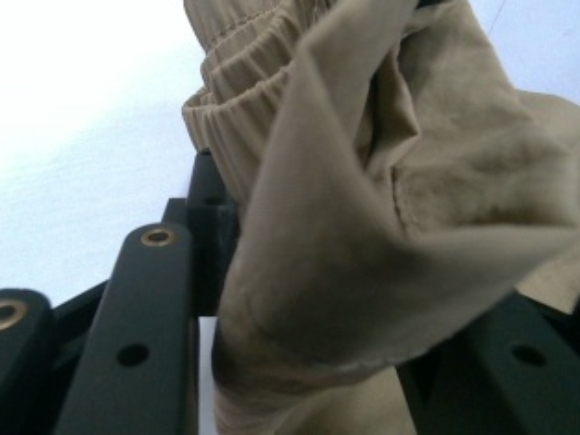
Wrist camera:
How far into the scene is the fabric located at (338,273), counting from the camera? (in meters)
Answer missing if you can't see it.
0.060 m
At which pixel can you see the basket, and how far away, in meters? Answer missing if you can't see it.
missing
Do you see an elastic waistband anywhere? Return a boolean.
True
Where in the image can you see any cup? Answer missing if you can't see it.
missing
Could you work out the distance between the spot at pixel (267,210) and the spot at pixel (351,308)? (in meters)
0.020 m
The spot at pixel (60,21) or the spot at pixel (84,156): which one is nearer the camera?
The spot at pixel (84,156)
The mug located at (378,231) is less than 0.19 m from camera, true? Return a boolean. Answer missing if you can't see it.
missing
